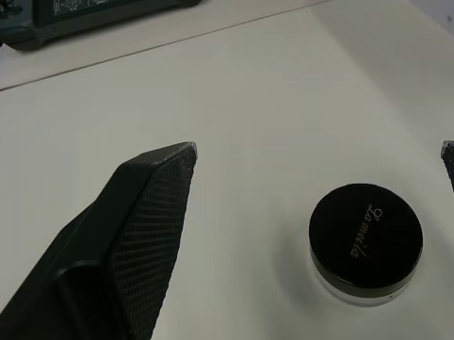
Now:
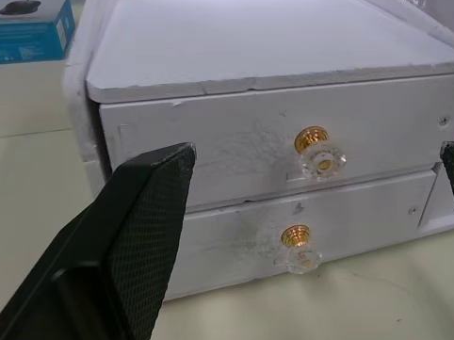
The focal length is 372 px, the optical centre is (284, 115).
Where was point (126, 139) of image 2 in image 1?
out of view
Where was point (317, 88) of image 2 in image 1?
out of view
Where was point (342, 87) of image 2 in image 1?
out of view
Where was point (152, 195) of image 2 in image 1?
on the gripper
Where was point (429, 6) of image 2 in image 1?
out of view
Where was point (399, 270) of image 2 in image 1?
out of view
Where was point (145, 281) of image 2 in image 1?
on the gripper
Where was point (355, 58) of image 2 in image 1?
out of view
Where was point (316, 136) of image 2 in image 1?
out of view
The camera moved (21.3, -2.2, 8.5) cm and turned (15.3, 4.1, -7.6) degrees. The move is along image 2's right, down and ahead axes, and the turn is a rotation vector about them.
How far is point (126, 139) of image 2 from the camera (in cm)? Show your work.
Same point in image 1: out of view, so can't triangulate
Estimated depth ~ 12.2 cm
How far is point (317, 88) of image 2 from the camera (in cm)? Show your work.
Same point in image 1: out of view, so can't triangulate
Estimated depth ~ 13.7 cm
